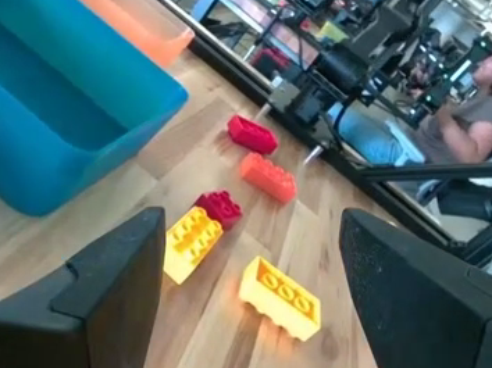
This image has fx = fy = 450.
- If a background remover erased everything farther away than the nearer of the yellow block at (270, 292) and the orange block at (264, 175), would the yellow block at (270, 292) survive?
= yes
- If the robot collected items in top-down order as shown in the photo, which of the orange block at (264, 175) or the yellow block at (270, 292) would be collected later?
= the yellow block
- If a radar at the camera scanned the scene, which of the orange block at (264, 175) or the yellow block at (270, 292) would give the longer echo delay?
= the orange block
